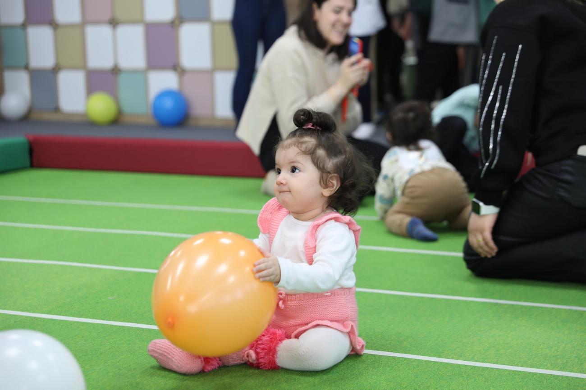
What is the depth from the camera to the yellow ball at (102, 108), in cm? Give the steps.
Opposite edges: (85, 108), (118, 108)
Real size across the view: about 29.8 cm
Size in the image = 118 - 85 = 33 px
Focal length: about 670 px
Distance = focal length * real size / size in the image = 670 * 29.8 / 33 = 605.0 cm
